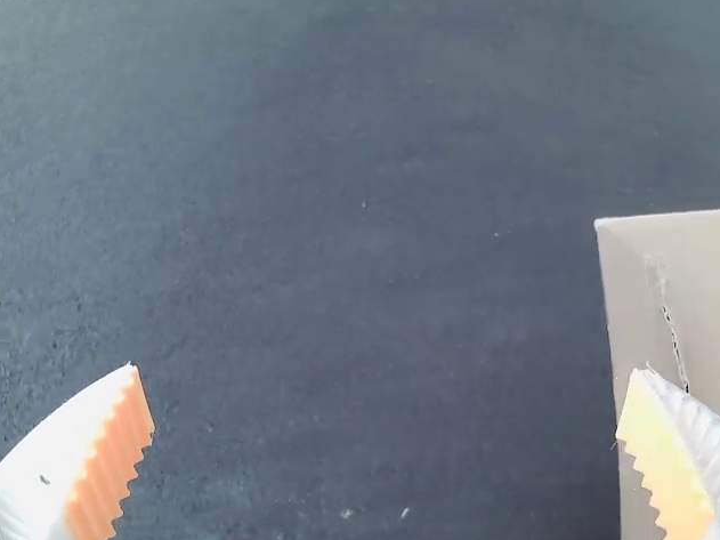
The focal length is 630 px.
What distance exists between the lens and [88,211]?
33.2cm

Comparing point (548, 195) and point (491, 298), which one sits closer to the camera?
point (491, 298)

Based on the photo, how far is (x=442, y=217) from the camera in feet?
1.104

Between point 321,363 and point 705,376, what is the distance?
179mm

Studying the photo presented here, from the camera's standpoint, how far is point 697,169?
36.2 cm

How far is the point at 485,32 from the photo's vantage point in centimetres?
40.8

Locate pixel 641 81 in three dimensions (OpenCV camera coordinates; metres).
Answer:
(0.202, -0.138, 0.396)

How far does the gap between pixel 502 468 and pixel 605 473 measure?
2.13 inches

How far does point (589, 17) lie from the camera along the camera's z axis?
0.427m

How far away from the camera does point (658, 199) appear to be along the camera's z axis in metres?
0.349

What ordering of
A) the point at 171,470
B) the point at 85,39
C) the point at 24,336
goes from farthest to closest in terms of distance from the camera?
the point at 85,39 > the point at 24,336 > the point at 171,470

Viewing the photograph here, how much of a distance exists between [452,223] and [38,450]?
26.9 centimetres

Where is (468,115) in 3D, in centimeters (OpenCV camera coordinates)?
(6.5, -9.4, 37.0)

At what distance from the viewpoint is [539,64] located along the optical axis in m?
0.396

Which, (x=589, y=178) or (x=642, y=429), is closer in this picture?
(x=642, y=429)

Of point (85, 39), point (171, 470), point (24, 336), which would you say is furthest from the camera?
point (85, 39)

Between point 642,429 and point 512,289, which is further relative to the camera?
point 512,289

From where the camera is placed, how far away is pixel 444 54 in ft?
1.296

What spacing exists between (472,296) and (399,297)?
0.122 ft

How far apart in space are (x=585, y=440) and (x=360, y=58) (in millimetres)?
269

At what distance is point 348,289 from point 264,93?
14.3 centimetres

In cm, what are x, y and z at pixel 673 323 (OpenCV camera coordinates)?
(10.3, 1.7, 18.5)

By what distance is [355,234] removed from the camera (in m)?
0.330
